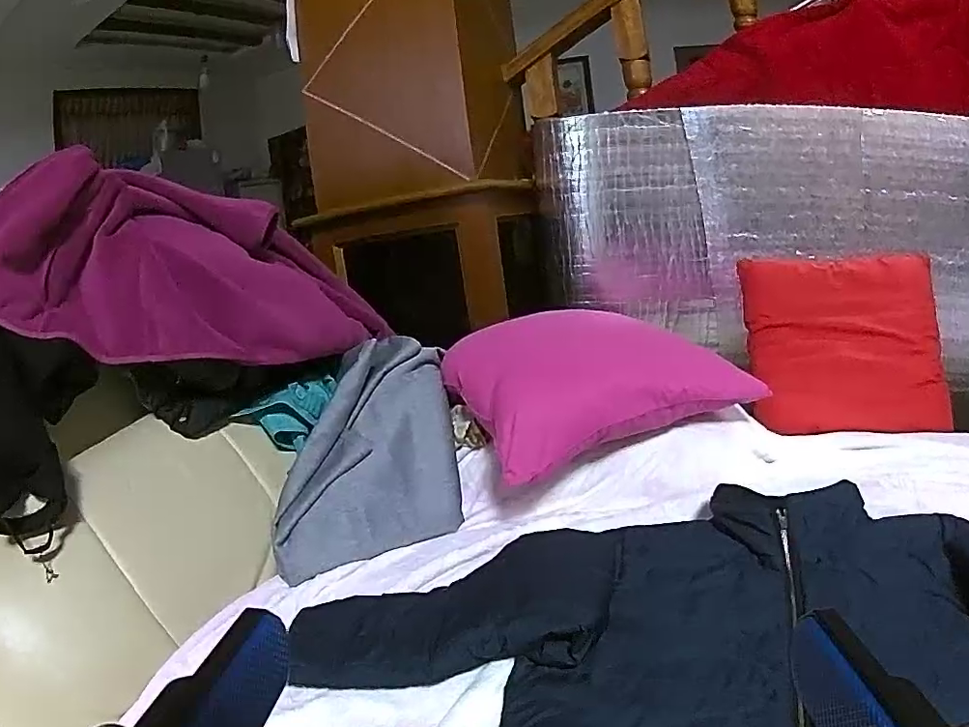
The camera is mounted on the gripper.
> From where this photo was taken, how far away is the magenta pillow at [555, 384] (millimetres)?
760 mm
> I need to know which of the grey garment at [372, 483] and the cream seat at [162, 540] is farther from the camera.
The grey garment
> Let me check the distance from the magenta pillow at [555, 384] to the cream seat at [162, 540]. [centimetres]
52.8 cm
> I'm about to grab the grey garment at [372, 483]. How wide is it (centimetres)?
23.3 cm
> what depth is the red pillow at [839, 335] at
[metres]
0.982 m
